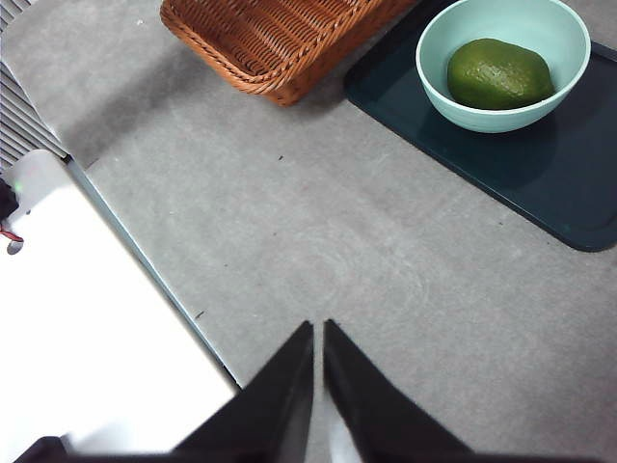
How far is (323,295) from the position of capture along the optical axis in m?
0.34

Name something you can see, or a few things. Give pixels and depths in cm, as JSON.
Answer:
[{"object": "dark-green avocado", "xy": [500, 73], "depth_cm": 32.0}, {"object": "white box", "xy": [88, 338], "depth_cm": 37.8}]

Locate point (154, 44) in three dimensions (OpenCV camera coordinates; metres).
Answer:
(-0.193, -0.221, 0.522)

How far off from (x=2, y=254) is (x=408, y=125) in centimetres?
42.1

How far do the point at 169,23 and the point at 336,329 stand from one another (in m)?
0.42

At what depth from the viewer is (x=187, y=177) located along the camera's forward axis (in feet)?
1.40

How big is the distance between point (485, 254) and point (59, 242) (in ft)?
1.29

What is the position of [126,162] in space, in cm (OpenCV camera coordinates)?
(-19.7, -7.1, 45.5)

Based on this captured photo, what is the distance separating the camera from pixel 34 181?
1.554 ft

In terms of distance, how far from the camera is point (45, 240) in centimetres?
43.6

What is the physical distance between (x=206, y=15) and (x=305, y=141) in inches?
7.67

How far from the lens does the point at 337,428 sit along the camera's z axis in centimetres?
9.6

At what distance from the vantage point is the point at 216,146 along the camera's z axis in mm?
433

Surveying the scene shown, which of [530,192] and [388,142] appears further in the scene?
[388,142]

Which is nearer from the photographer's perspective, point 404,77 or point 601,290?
point 601,290

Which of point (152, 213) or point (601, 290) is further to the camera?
point (152, 213)

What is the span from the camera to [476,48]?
331 millimetres

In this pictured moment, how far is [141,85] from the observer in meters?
0.50
